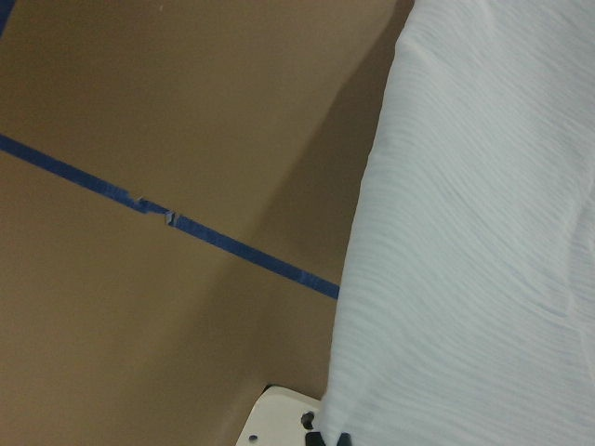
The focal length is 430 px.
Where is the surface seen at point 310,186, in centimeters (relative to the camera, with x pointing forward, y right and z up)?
(30.7, 0.9, 2.8)

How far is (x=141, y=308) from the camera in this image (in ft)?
1.016

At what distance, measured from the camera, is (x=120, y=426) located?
1.046ft

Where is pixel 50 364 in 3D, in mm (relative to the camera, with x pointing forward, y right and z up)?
(312, -179, -101)

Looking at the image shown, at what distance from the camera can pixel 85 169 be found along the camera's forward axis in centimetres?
29.8

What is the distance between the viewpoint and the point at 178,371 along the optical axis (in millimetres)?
317

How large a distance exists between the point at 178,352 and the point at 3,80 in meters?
0.223

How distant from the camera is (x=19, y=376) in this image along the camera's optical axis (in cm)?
31.1

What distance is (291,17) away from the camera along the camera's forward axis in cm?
29.6

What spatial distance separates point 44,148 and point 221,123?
0.401 ft

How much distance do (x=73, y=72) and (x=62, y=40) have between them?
2.1 cm

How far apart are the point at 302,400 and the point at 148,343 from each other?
121 millimetres

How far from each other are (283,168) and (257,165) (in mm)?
18

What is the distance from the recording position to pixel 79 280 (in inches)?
11.97

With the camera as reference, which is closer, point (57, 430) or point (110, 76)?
point (110, 76)

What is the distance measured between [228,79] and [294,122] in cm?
5.4

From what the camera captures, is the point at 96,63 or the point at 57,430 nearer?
the point at 96,63

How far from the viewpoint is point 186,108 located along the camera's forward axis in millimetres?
300

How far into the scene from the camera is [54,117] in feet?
0.965

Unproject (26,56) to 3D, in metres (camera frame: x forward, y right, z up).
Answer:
(0.289, -0.182, 0.114)
